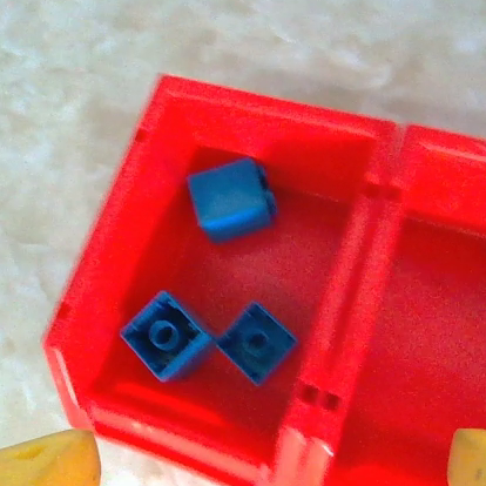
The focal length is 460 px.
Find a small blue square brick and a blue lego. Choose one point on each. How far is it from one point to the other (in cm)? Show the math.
Small blue square brick: pixel (257, 343), depth ≈ 24.6 cm
Blue lego: pixel (231, 196), depth ≈ 25.4 cm
Difference across the image ≈ 8.1 cm
Depth difference = 25.4 − 24.6 = 0.8 cm
Total distance = √(difference across the image² + depth difference²) = √(8.1² + 0.8²) = 8.1 cm
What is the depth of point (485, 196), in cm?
21.8
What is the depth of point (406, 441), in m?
0.24
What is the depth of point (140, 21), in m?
0.34
